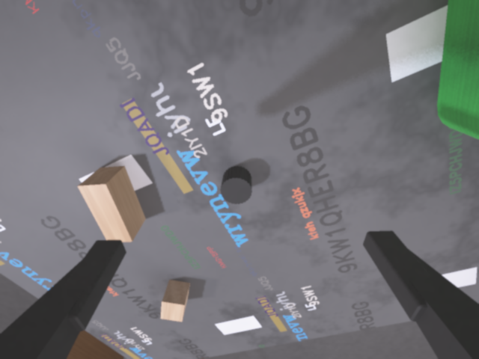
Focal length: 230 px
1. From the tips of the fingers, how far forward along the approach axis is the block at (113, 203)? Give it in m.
0.06 m
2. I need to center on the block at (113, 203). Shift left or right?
left
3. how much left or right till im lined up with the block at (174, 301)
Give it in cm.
7 cm left
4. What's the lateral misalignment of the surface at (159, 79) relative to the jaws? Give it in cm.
5 cm left
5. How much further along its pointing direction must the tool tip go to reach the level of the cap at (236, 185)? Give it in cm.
7 cm
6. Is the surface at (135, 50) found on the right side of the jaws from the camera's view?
no
